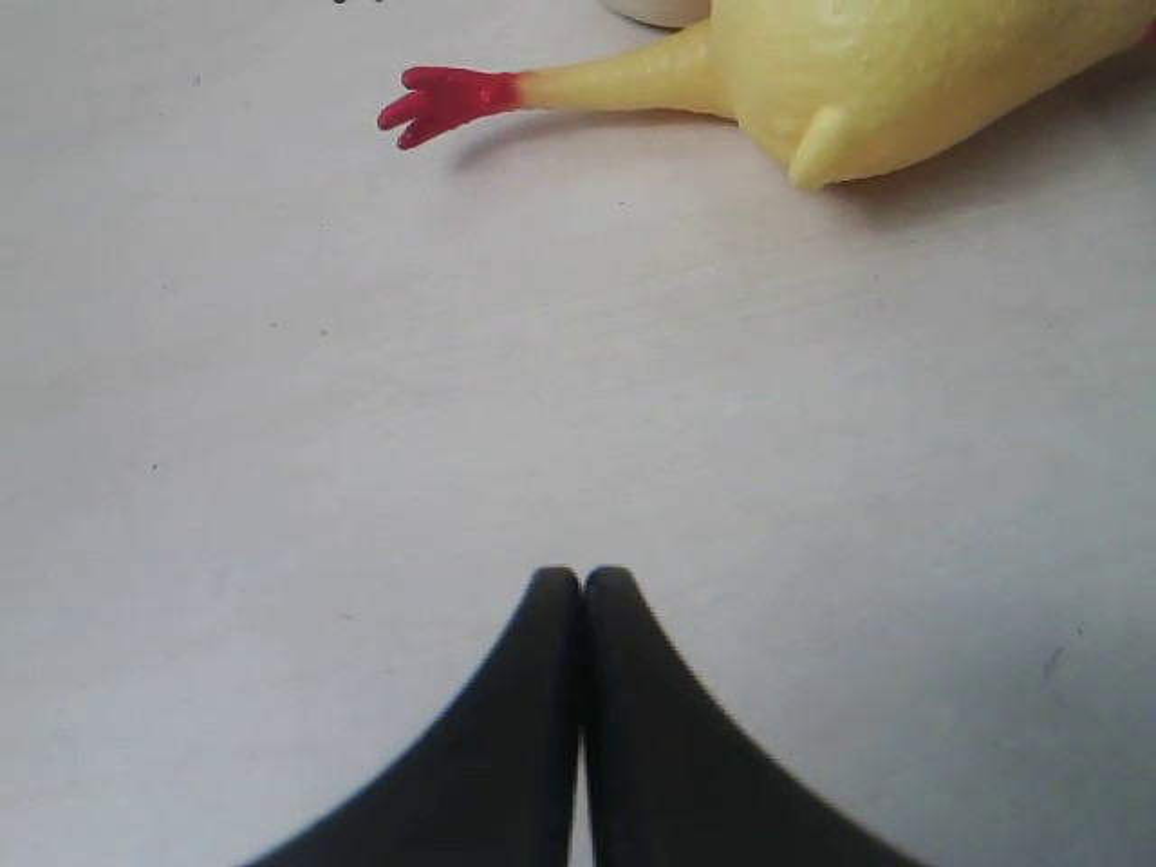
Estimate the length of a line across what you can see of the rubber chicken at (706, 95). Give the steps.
Physical span ≈ 18.1 cm
Edge pixels: (407, 95), (1039, 95)
Apparent span = 1039 − 407 = 632 px
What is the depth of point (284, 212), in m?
0.297
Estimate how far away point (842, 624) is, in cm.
21.9
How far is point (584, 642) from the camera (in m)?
0.095
